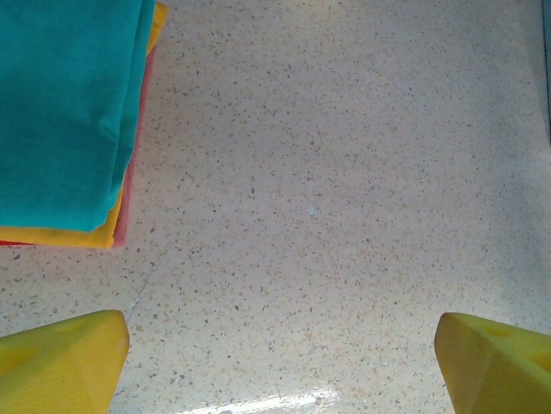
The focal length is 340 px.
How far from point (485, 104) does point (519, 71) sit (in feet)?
0.39

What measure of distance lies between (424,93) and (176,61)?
0.31 meters

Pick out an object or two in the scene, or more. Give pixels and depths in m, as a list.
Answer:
- teal shirt (69, 103): 0.194 m
- yellow shirt (86, 235): 0.215 m

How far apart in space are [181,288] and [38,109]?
0.16 meters

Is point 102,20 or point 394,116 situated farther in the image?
point 394,116

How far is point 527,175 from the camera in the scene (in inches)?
19.31

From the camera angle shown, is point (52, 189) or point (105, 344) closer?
point (105, 344)

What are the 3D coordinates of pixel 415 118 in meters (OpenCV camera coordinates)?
(0.174, -0.109, 0.413)

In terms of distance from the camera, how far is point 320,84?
0.36 meters

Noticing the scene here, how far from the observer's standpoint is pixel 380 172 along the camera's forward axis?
37.7 cm

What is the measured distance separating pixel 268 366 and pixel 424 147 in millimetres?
309

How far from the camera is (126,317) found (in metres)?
0.25

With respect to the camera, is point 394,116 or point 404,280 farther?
point 394,116

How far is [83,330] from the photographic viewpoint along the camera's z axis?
0.08m

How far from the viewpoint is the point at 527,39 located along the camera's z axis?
0.55m

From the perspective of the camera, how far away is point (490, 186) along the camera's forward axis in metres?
0.45

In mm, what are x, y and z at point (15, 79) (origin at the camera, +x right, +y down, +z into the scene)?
(-142, -69, 180)

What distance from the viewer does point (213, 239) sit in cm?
29.0
